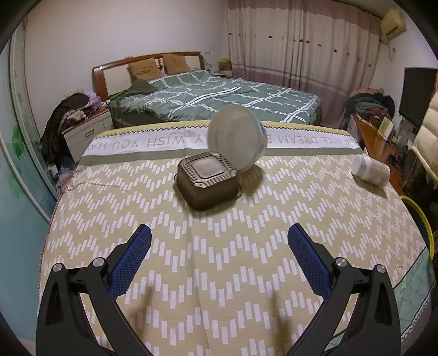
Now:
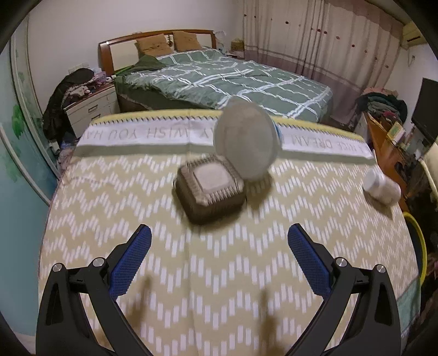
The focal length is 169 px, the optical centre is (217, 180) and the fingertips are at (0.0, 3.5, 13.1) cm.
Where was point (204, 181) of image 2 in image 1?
[200, 171]
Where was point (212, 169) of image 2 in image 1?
[208, 161]
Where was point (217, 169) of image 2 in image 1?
[212, 162]
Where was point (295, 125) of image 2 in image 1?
[281, 126]
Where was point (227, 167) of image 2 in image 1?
[220, 160]
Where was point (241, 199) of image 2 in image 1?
[235, 187]
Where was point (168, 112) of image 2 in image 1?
[165, 124]
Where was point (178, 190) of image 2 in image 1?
[178, 183]
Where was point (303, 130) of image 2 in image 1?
[289, 130]
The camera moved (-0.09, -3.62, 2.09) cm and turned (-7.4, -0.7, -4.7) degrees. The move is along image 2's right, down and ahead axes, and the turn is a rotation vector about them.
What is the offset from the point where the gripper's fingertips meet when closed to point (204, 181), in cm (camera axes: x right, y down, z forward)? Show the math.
In image 1: (200, 171)
Lens distortion: small
Corrected for the turn = (200, 171) rotated by (7.4, 0.7, 4.7) degrees = (204, 148)
Disparity in y = 148 - 181 = -33 px
Pixels from centre = 148 - 180 = -32 px
Depth = (focal length * move down - pixels from centre * move ahead) / disparity = (169 * (-3.62) - (-32) * 2.09) / (-33) = (-611.78 - (-66.88)) / (-33) = -544.9 / (-33) = 16.5 cm
Right of the camera = (x - centre x) * depth / focal length = (204 - 217) * 16.5 / 169 = -1.3 cm
Down from the camera = (y - centre y) * depth / focal length = (181 - 180) * 16.5 / 169 = 0.1 cm
Offset = (right, down, depth) - fingertips = (-1.3, 0.1, 16.5) - (0.0, 3.5, 13.1) = (-1.3, -3.4, 3.4) cm
Between the fingers? no
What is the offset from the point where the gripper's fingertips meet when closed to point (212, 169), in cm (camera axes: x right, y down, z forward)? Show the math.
In image 1: (208, 161)
Lens distortion: small
Corrected for the turn = (208, 161) rotated by (7.4, 0.7, 4.7) degrees = (212, 138)
Disparity in y = 138 - 169 = -31 px
Pixels from centre = 138 - 180 = -42 px
Depth = (focal length * move down - pixels from centre * move ahead) / disparity = (169 * (-3.62) - (-42) * 2.09) / (-31) = (-611.78 - (-87.78)) / (-31) = -524 / (-31) = 16.9 cm
Right of the camera = (x - centre x) * depth / focal length = (212 - 217) * 16.9 / 169 = -0.5 cm
Down from the camera = (y - centre y) * depth / focal length = (169 - 180) * 16.9 / 169 = -1.1 cm
Offset = (right, down, depth) - fingertips = (-0.5, -1.1, 16.9) - (0.0, 3.5, 13.1) = (-0.5, -4.6, 3.8) cm
Between the fingers? no
